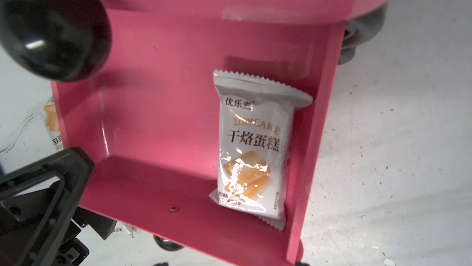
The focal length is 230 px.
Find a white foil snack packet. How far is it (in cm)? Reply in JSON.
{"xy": [260, 102], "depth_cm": 12.9}
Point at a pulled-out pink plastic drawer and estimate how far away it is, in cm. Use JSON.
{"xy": [139, 115], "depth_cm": 18.0}
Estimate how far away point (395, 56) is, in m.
0.166
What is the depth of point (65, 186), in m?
0.115
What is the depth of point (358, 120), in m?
0.180
